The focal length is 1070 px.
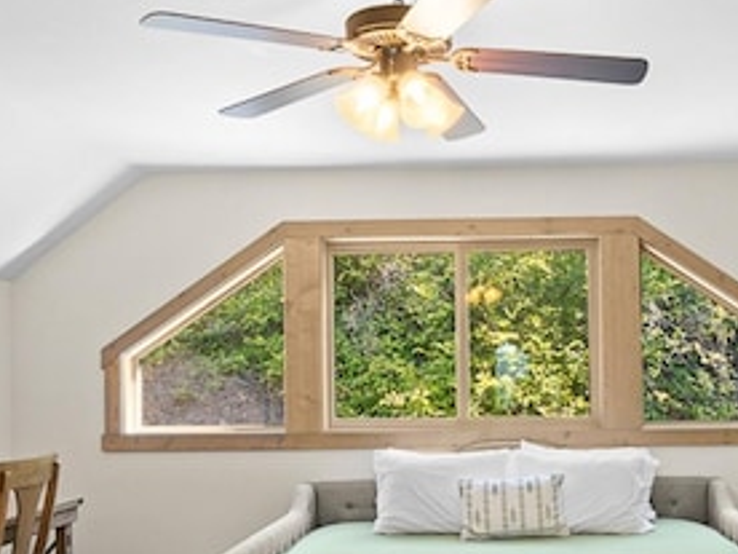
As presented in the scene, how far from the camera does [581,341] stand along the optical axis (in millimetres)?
5764

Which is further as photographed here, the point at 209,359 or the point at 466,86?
the point at 209,359

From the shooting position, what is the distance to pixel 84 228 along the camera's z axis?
6.11 metres

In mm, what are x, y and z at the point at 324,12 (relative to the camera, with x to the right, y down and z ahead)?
(-127, -823, 3504)

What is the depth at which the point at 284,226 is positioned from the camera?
19.4 feet

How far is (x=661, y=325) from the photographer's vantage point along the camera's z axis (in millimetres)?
5691

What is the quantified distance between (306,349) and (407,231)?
83 centimetres

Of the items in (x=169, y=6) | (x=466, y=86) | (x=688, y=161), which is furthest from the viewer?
(x=688, y=161)

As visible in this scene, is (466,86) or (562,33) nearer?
(562,33)

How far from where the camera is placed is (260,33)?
2.79 metres

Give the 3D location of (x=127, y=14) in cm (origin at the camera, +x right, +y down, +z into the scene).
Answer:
(-75, -81, 359)

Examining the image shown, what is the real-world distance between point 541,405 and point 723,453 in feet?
3.30

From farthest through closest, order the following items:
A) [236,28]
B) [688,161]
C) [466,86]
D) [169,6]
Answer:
[688,161] > [466,86] > [169,6] > [236,28]

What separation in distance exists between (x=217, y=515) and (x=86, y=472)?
29.5 inches

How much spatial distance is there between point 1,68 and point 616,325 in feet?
10.4

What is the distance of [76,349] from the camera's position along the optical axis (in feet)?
19.9

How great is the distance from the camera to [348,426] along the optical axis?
230 inches

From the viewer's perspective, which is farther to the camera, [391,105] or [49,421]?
[49,421]

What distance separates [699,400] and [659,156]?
1.33 m

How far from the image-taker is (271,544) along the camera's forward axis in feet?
14.6

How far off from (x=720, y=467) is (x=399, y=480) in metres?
1.74

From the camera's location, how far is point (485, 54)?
2933 millimetres

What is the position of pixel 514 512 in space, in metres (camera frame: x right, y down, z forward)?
(0.65, 1.06, 4.72)
